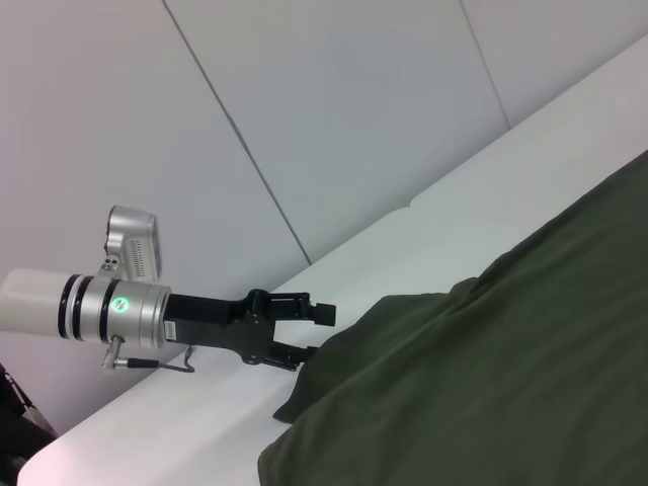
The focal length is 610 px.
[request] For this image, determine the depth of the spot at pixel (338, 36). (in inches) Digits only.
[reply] 33.1
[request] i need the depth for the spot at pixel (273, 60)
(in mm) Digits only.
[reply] 814
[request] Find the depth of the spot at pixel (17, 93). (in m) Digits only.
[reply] 0.710
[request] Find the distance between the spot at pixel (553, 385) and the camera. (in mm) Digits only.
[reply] 416
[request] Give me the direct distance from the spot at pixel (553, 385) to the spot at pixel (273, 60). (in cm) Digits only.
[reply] 56.9
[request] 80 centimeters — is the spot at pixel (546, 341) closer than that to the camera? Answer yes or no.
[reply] Yes.
